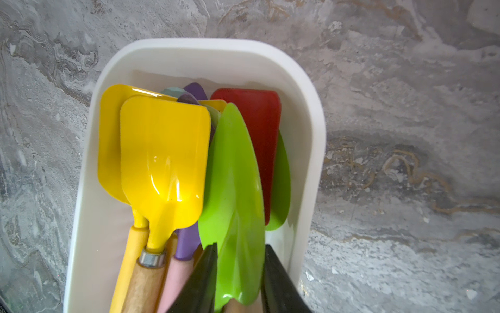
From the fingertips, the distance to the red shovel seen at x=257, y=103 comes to 3 inches.
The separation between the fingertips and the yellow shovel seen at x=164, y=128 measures 3 inches.
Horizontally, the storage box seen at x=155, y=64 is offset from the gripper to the left.
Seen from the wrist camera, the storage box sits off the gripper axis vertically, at 3 inches up.
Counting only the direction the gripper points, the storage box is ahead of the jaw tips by 3 inches.
